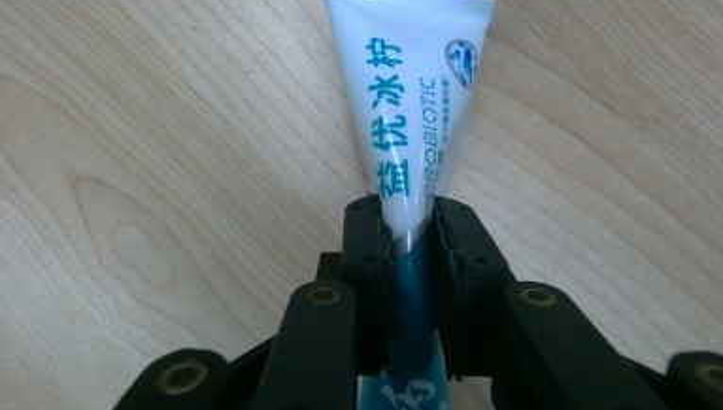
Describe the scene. A black two-jawed gripper is holding a white and teal tube with teal Chinese characters and the word PROBIOTIC on it. Behind it is a light surface with a wood-grain pattern.
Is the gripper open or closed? Closed around an object
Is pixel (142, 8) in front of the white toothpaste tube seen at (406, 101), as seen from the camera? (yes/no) no
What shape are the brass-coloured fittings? Round, like rings
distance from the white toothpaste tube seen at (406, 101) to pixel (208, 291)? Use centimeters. 8.2cm
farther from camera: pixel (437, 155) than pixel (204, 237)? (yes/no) no
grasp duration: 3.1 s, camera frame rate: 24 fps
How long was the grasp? The grasp lasted 3.1 s.
